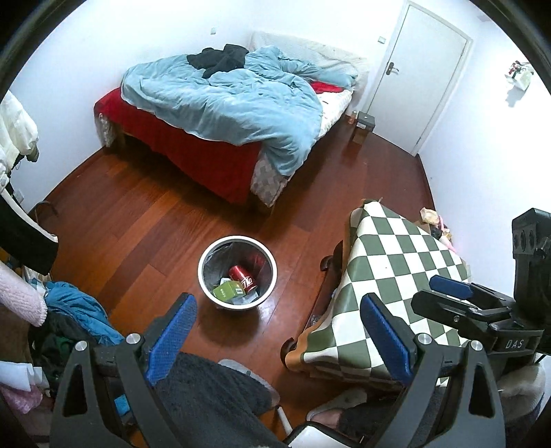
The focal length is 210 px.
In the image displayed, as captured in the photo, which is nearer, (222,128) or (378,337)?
(378,337)

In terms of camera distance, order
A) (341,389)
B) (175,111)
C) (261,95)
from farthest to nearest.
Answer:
(261,95) > (175,111) > (341,389)

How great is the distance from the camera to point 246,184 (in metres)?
0.90

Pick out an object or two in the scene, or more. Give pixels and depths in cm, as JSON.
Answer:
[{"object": "red cola can", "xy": [243, 277], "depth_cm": 73.7}, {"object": "green carton", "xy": [229, 288], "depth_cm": 65.2}, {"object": "wood floor", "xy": [145, 221], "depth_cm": 94.0}]

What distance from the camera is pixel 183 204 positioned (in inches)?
41.35

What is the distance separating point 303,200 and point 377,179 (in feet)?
2.71

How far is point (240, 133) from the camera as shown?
723 mm

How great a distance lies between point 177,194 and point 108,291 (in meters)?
0.64

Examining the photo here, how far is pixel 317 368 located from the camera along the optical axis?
42.8 centimetres

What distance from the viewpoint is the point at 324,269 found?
38.52 inches

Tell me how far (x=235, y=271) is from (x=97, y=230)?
32.78 inches

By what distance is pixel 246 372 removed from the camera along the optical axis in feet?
1.96

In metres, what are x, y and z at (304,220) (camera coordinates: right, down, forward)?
(0.149, -0.076, 1.154)

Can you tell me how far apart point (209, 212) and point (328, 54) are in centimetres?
225.3

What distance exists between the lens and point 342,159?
1647 mm

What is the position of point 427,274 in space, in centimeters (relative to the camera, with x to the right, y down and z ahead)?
(48.9, 13.3, 55.7)

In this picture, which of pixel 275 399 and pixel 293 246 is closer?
pixel 275 399

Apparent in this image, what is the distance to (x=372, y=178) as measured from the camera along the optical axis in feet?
5.23
